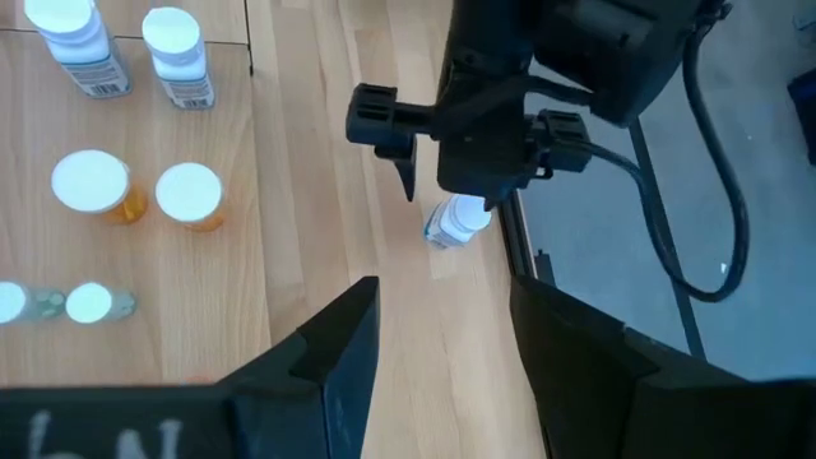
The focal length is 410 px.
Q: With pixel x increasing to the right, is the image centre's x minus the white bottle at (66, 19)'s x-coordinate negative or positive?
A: positive
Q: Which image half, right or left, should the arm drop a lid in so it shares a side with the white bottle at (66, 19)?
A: left
